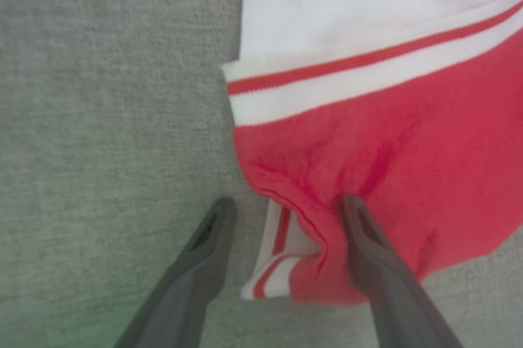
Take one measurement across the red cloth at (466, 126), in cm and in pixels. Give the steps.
Actual size ≈ 9.8 cm
Edges: (435, 22), (501, 243)
Size in the image = sqrt((501 - 435)^2 + (243 - 22)^2) = 231 px
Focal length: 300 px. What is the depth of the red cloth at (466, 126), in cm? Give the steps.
Distance from the camera = focal length * actual size / size in the image = 300 * 9.8 / 231 = 12.7 cm
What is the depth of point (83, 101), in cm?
8.5
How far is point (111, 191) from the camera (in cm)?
8.6
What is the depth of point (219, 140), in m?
0.094
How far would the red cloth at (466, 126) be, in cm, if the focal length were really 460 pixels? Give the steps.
Distance from the camera = focal length * actual size / size in the image = 460 * 9.8 / 231 = 19.5 cm
